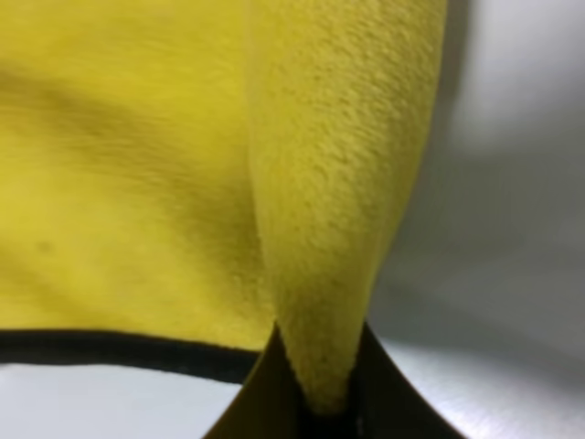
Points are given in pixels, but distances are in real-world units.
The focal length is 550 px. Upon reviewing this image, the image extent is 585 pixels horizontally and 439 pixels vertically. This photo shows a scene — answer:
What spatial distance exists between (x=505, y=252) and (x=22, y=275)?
10.6 centimetres

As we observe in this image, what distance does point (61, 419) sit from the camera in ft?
0.532

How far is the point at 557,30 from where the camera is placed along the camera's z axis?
0.098m

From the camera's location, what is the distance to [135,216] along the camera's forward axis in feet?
0.392

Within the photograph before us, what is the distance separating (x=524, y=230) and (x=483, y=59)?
33mm

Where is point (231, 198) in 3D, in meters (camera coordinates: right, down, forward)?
(-0.012, -0.004, 0.115)

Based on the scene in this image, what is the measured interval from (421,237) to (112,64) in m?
0.072

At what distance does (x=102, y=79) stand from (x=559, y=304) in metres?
0.101

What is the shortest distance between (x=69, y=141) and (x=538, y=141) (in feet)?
0.309

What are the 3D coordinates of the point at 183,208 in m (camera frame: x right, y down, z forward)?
(-0.023, -0.002, 0.117)

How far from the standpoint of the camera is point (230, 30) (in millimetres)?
105

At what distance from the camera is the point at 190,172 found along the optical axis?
116 mm

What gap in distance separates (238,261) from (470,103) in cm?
5.6

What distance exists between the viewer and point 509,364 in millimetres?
111

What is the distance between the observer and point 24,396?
0.540 feet

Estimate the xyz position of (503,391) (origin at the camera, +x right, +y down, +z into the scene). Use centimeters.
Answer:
(4.2, 3.5, 11.2)

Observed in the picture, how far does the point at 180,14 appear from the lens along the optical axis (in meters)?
0.107

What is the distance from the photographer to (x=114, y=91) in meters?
0.116
